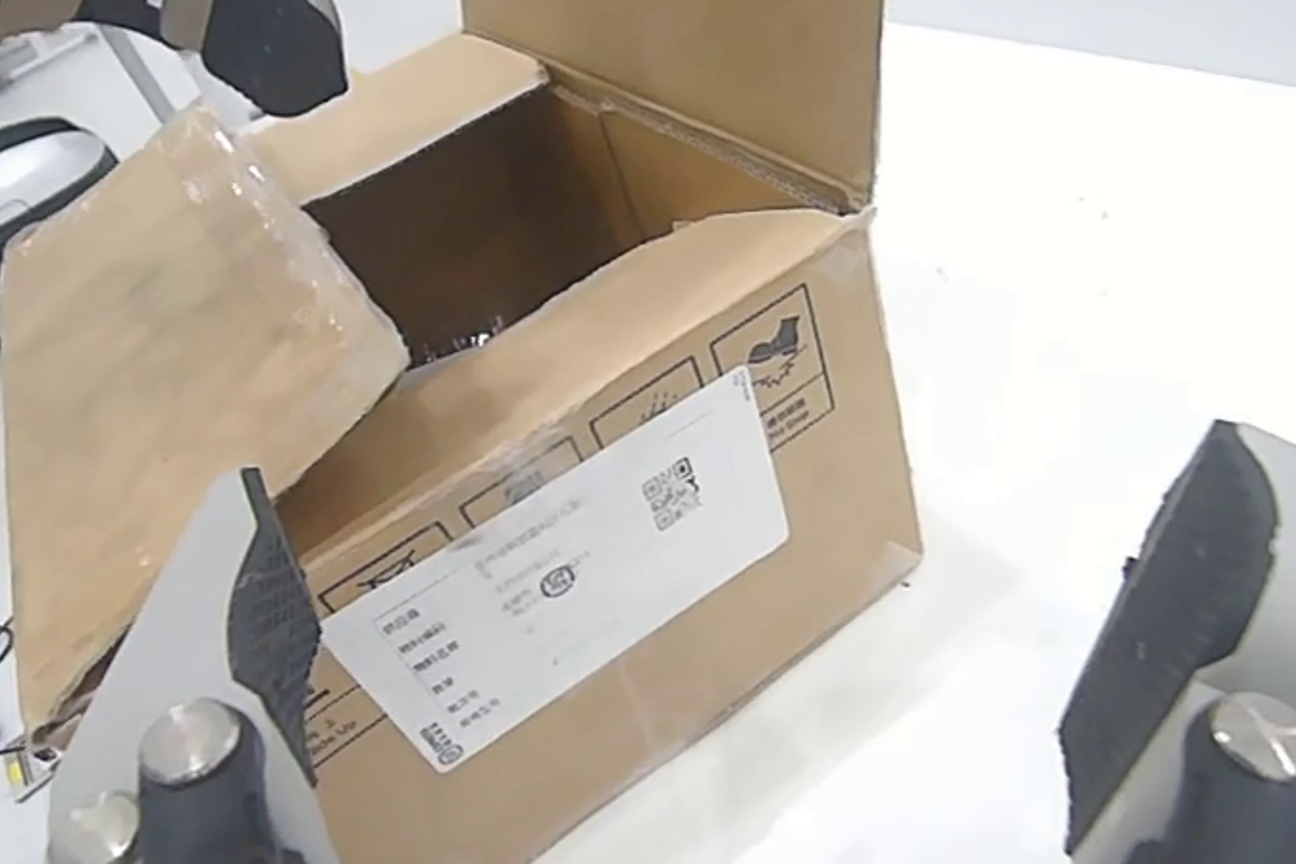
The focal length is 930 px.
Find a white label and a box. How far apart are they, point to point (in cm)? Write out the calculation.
White label: at (463, 645), depth ≈ 25.2 cm
Box: at (609, 102), depth ≈ 34.6 cm
Gap across the image ≈ 18.8 cm
Depth gap = 34.6 − 25.2 = 9.4 cm
Total distance = √(gap across the image² + depth gap²) = √(18.8² + 9.4²) = 21.0 cm
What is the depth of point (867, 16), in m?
0.235
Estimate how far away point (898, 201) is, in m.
0.539
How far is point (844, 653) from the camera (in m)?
0.350
